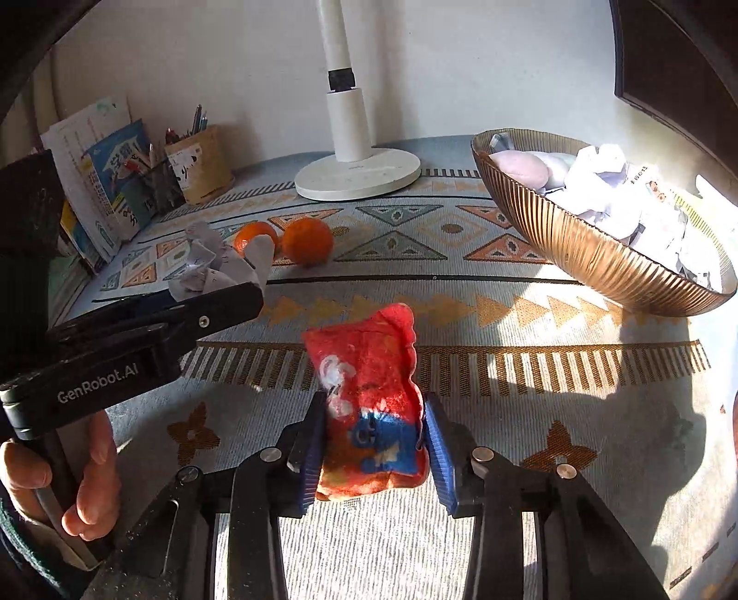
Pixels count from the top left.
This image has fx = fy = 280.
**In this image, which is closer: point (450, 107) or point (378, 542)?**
Point (378, 542).

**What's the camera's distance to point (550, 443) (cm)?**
~11.0 cm.

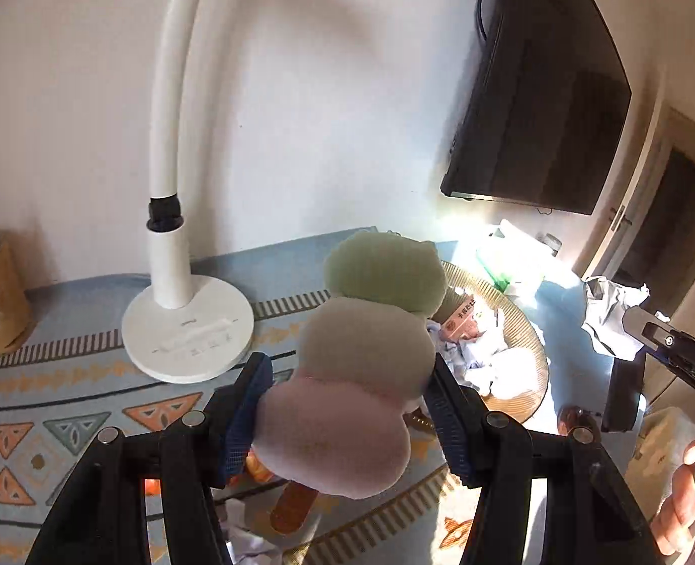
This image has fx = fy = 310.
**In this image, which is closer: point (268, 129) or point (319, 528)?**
Point (319, 528).

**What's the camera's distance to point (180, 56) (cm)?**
~17.4 cm.

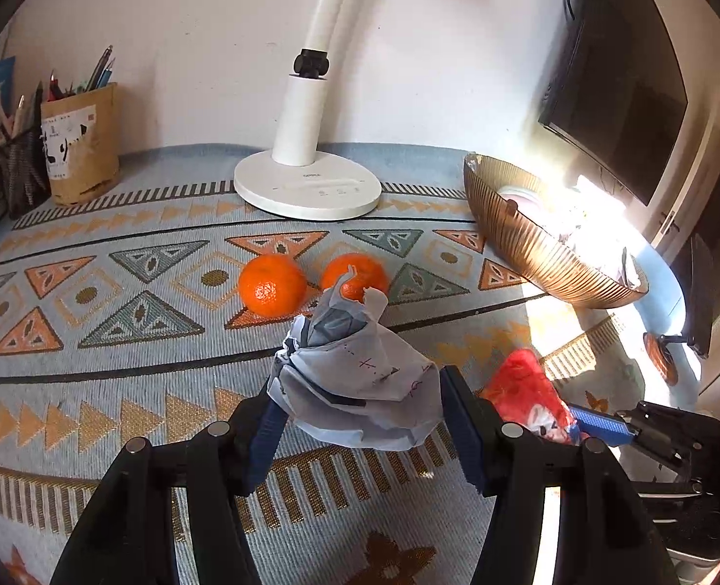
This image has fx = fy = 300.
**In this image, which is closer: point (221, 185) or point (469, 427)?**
Point (469, 427).

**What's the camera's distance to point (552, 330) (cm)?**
~23.0 cm.

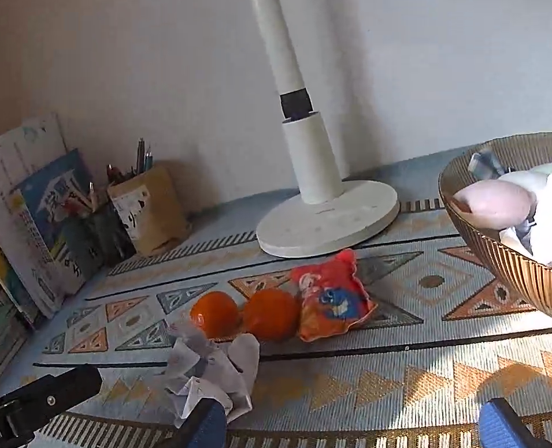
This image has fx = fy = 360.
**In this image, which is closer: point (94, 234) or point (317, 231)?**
Point (317, 231).

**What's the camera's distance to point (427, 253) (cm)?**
~27.4 cm.

